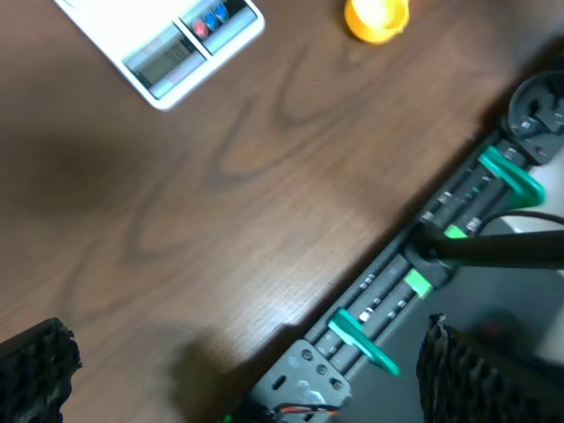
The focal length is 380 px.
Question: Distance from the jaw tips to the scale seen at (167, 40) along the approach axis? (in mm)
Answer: ~347 mm.

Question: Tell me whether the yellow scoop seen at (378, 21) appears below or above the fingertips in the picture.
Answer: Above.

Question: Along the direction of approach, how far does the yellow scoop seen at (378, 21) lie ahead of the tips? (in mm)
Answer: ~388 mm.

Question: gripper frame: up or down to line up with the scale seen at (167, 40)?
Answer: Up.

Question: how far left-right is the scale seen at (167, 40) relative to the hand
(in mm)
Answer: 83 mm left.

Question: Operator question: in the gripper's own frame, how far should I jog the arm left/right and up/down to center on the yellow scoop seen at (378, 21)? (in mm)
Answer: 139 mm right / 76 mm up.

